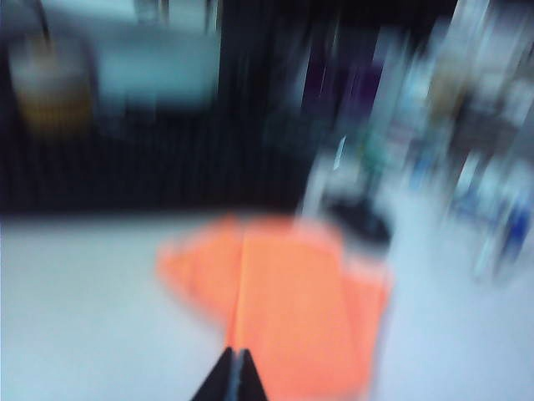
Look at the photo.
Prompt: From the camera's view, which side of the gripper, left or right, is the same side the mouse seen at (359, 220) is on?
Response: right

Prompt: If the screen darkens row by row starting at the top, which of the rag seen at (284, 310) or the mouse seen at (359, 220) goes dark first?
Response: the mouse

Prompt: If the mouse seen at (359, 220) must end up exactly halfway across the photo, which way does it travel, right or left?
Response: left

